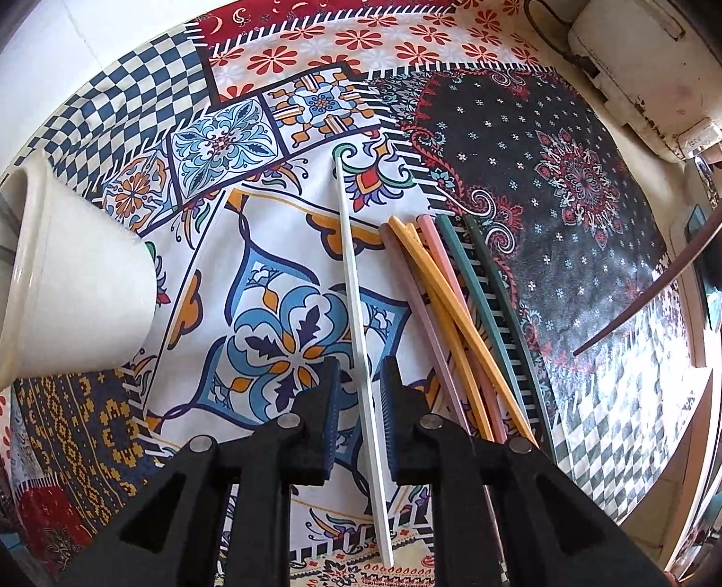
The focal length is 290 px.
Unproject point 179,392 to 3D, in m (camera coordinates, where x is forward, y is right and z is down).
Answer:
(0.123, -0.094, 0.051)

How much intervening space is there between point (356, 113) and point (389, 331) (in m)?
0.133

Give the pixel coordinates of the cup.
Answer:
[78,291]

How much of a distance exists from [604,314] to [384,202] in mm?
171

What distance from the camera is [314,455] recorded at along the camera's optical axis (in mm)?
69

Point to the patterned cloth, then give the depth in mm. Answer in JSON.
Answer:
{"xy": [575, 252], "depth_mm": 156}

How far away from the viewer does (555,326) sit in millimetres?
146

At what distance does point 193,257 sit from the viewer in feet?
0.443

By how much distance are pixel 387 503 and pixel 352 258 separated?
130 mm

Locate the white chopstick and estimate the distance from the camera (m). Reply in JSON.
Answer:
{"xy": [357, 329], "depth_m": 0.134}

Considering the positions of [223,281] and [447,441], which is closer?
[447,441]

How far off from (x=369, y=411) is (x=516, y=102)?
25.2 centimetres

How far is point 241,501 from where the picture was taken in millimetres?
48

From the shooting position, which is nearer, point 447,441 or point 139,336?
point 447,441

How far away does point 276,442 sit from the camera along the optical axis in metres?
0.069

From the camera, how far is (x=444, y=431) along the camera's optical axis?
74mm

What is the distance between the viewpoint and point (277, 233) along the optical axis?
141 millimetres

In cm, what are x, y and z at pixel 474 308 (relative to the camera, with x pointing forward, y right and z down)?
(14.3, 5.9, 0.8)

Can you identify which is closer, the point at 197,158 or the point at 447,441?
the point at 447,441

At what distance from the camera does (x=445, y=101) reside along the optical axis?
0.547ft
